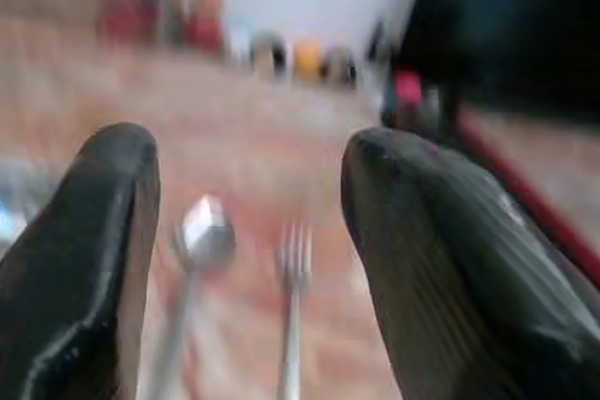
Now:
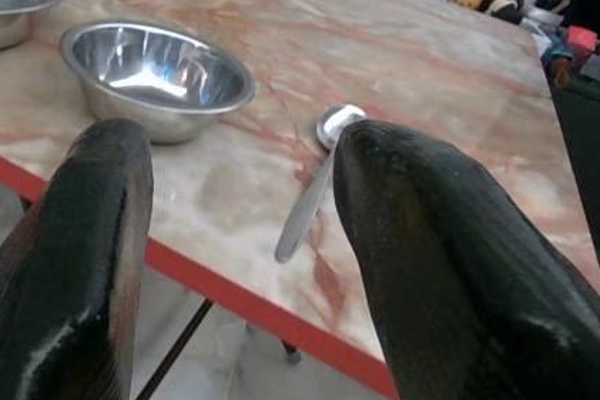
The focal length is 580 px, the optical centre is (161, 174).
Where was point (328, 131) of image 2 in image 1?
[193, 239]
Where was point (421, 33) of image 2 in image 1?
[269, 112]
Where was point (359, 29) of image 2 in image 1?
[210, 118]
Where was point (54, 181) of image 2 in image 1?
on the gripper
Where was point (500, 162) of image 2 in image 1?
hidden
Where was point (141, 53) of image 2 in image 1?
out of view
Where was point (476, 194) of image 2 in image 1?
on the gripper
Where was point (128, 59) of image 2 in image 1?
out of view
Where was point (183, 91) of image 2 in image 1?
hidden
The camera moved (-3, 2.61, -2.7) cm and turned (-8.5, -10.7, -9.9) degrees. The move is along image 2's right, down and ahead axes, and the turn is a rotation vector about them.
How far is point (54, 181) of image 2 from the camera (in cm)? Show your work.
Match in image 1: it moves with the camera, so can't triangulate
Depth by eye ≈ 7.2 cm
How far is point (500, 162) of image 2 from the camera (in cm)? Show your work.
Match in image 1: hidden, so can't triangulate
Depth by eye ≈ 43.5 cm
